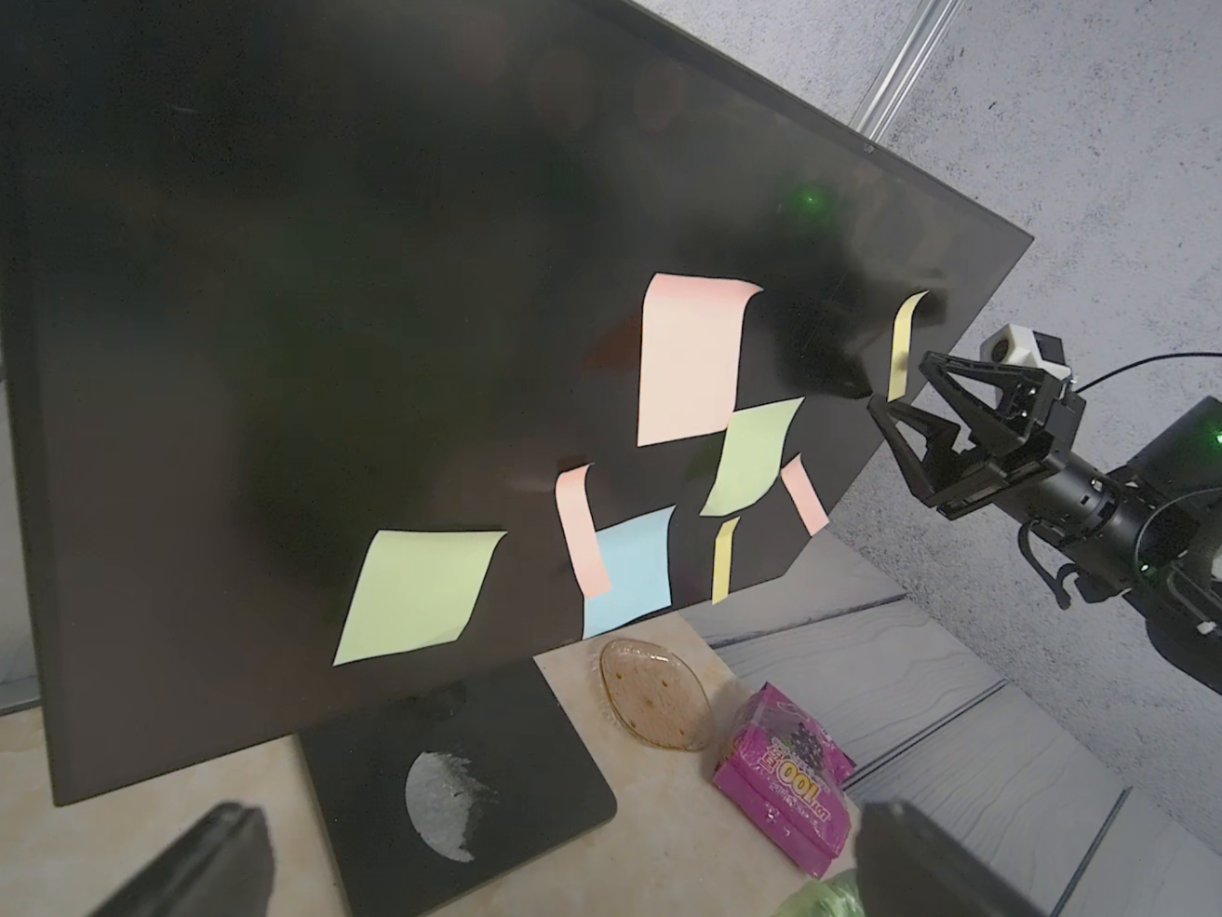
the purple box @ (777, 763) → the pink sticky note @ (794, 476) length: 12.2 inches.
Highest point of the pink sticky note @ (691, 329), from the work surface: 16.8 inches.
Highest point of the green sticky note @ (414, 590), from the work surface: 11.0 inches.
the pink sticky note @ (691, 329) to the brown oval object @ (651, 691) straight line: 19.7 inches.
